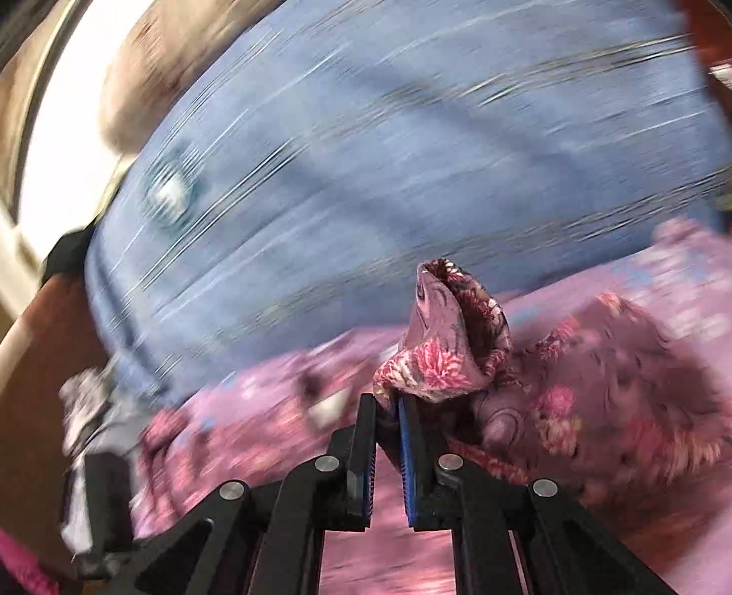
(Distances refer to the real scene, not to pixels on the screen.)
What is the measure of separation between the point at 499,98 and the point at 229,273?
36.0 cm

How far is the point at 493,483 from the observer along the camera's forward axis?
59 mm

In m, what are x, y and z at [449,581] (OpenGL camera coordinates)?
(0.047, -0.166, -0.120)

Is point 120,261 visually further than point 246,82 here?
Yes

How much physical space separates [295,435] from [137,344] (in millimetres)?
462

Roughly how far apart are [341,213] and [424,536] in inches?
11.03

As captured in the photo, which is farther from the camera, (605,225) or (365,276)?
(365,276)

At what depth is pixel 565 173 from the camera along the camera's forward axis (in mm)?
210

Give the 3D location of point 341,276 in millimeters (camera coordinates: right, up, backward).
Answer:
(-25, 22, -321)

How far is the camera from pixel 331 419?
26.9cm

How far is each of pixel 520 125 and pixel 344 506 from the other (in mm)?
279

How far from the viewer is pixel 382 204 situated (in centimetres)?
27.7

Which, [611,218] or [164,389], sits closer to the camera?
[611,218]

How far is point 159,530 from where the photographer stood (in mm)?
271

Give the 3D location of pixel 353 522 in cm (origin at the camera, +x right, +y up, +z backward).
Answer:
(-0.4, -5.3, -5.9)

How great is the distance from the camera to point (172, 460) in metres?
0.38

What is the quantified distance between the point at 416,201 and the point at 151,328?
504 mm

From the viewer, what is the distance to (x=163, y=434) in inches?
17.20

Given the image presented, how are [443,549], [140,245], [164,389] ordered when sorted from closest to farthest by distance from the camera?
1. [443,549]
2. [140,245]
3. [164,389]

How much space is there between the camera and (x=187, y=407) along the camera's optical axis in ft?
1.53

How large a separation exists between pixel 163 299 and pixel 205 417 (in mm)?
205

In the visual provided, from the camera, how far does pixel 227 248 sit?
36.2 cm

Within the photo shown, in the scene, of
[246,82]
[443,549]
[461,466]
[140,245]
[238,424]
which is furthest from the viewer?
[140,245]
